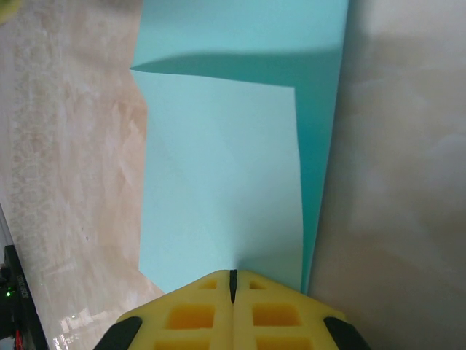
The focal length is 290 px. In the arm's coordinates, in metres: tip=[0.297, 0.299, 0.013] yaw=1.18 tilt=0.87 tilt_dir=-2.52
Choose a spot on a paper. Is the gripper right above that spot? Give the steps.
Paper: at (223, 205)
Where the gripper would land: (244, 282)
Gap right in the picture ≈ -0.006 m
Gap up in the picture ≈ 0.026 m
Picture right, in the arm's axes = (cos(yaw), sin(yaw)) = (cos(1.18), sin(1.18)) = (0.381, 0.925)
Picture up, in the arm's axes = (-sin(yaw), cos(yaw)) = (-0.925, 0.381)
Move = gap right × picture right + gap up × picture up = -0.006 × (0.381, 0.925) + 0.026 × (-0.925, 0.381) = (-0.026, 0.004) m
New position = tip + move = (0.297, 0.299) + (-0.026, 0.004) = (0.271, 0.303) m
Length of the move = √((-0.026)² + 0.004²) = 0.026 m
Lined up (within 0.02 m)? 0.026 ≥ 0.02, so no
